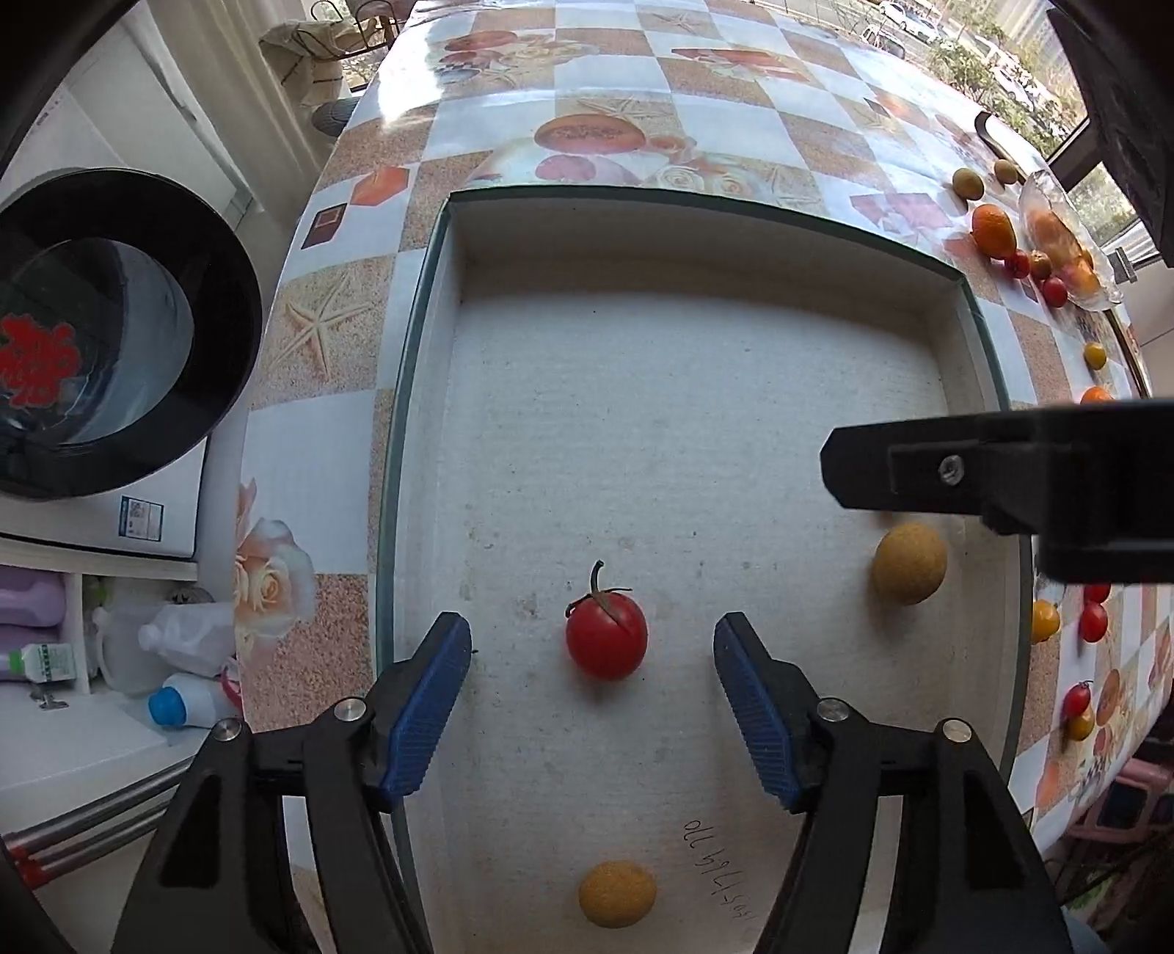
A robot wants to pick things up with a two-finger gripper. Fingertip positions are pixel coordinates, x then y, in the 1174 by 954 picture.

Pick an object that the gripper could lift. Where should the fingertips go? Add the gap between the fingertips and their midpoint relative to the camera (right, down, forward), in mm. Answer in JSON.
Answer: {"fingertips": [[531, 619], [668, 643]], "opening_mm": 40, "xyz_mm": [3, 37, 124]}

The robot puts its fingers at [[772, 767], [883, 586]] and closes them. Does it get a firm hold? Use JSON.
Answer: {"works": false, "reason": "finger_hits_object"}

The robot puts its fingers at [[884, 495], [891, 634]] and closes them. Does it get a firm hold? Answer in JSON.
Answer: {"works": true}

